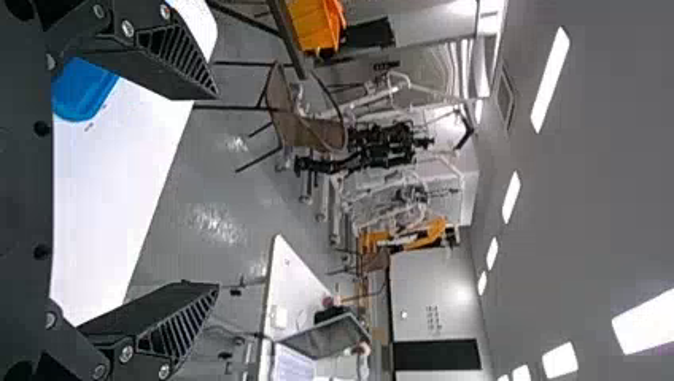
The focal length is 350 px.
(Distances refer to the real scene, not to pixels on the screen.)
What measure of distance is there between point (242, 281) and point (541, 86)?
4005mm

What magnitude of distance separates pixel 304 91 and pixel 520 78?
290.3cm

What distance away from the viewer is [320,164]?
3.471 metres

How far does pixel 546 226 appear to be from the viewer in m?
4.295

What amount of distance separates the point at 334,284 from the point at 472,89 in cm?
371.6

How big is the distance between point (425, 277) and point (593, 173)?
5.356 m

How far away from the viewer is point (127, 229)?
46.9 cm

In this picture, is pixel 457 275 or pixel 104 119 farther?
pixel 457 275

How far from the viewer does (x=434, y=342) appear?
7.475m

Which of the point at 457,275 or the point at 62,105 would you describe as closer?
the point at 62,105

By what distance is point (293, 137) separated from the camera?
209.8cm

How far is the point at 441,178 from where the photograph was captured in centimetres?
620.6

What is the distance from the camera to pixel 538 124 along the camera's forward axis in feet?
13.391

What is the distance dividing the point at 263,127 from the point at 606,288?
336.3cm

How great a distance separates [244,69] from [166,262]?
1587 mm

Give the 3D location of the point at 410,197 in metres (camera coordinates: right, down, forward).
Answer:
(0.867, 0.107, 4.339)

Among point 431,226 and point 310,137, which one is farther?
point 431,226

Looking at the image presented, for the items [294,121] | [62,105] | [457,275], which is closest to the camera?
[62,105]

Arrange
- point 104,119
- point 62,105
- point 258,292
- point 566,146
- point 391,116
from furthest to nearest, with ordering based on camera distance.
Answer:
point 391,116, point 566,146, point 258,292, point 104,119, point 62,105

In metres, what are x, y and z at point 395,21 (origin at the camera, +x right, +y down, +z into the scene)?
(0.799, -2.524, 5.157)

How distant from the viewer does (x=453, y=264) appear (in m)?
8.031

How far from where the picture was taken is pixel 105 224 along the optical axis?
0.436 metres

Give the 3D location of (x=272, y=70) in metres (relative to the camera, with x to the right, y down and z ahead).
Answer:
(-0.398, -0.683, 1.982)
